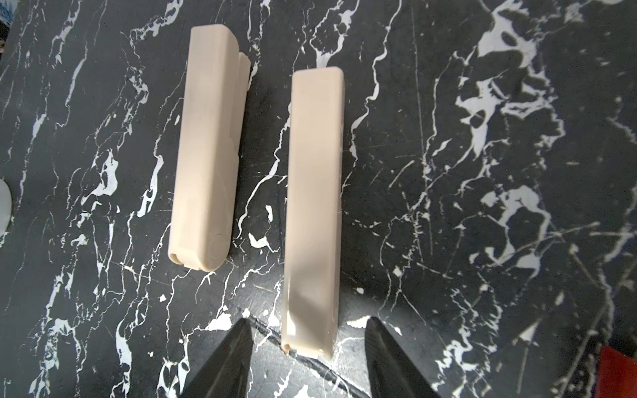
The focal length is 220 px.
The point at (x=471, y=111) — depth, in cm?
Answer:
12.5 cm
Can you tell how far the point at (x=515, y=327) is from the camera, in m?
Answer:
0.113 m
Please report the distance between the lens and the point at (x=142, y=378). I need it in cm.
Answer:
17.5 cm
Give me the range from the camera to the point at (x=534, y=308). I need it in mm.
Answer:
112 mm
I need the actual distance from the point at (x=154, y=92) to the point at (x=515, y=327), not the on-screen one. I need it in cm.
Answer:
29.0 cm
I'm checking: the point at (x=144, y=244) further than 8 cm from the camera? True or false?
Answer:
true
